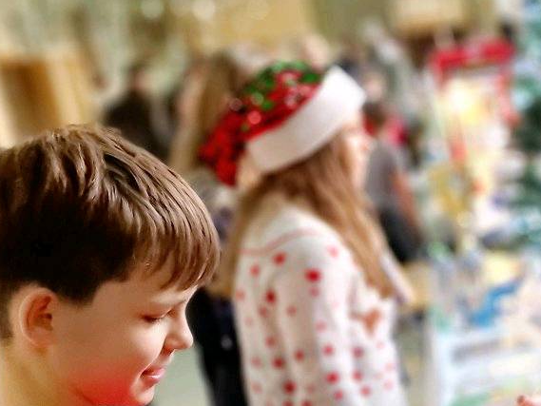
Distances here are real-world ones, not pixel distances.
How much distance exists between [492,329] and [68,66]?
1461cm

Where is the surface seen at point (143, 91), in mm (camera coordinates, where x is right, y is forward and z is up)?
(-801, 7627, 716)

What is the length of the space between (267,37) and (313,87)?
19635mm

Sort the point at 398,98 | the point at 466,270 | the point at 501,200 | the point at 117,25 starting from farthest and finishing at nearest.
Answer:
the point at 117,25
the point at 398,98
the point at 501,200
the point at 466,270

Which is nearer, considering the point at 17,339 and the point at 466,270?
the point at 17,339

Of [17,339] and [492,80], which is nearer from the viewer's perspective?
[17,339]

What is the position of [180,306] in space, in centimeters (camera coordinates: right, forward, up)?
(-8, 106, -10)

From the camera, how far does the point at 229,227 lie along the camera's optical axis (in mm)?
2434

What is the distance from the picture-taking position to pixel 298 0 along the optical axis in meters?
21.3

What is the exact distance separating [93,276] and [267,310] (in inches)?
39.7

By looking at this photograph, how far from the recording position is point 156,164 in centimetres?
104

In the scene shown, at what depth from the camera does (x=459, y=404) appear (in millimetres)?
2532

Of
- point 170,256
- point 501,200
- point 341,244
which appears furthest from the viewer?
point 501,200

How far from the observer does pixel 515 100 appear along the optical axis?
5.53 meters

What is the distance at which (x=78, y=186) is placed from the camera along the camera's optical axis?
97cm

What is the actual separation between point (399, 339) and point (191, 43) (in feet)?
54.5

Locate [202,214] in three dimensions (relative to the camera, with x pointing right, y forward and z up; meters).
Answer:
(-0.06, 1.05, -0.01)

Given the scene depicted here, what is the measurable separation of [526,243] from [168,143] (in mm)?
3792

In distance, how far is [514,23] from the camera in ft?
31.9

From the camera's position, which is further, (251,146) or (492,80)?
(492,80)

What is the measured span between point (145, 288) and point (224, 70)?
172 cm

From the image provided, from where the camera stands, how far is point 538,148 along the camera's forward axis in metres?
5.43

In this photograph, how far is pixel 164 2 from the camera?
22.5m
